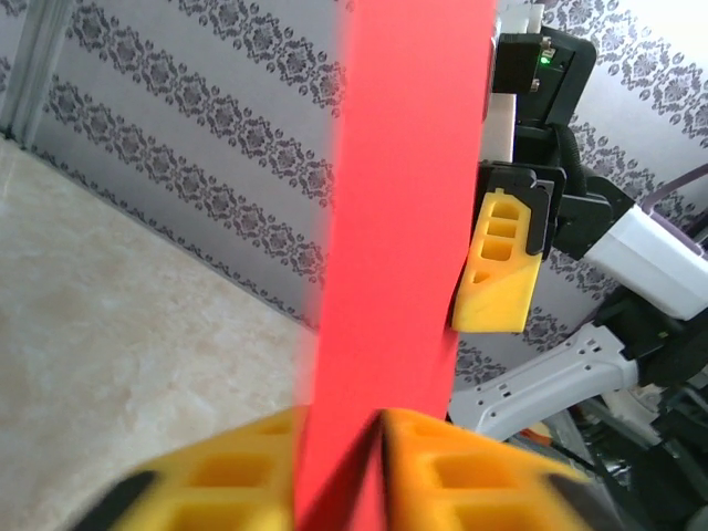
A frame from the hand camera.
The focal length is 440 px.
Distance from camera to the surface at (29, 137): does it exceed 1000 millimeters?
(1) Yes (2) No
(2)
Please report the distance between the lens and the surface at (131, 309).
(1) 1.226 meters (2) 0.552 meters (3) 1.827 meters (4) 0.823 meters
(2)
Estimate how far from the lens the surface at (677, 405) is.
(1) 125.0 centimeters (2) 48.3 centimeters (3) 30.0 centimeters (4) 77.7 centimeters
(2)
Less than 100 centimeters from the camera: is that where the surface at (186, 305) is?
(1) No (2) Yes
(2)
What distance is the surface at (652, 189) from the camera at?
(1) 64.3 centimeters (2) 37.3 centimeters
(1)
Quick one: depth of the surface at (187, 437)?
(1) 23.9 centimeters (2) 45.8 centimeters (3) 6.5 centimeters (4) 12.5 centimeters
(2)
